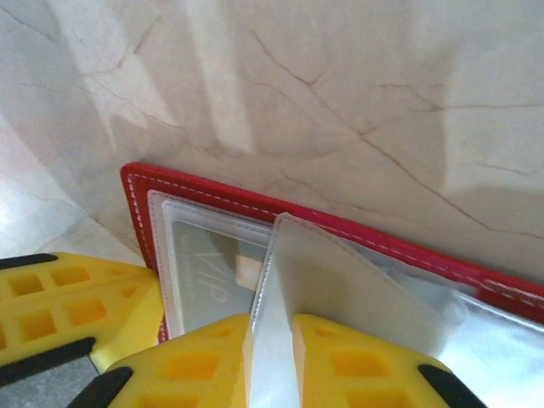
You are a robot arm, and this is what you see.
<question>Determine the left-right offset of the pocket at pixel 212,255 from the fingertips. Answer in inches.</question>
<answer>Left: 0.7 in.</answer>
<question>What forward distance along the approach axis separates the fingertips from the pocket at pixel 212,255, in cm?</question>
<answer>1.6 cm.</answer>
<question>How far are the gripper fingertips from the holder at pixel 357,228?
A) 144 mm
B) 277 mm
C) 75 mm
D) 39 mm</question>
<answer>D</answer>
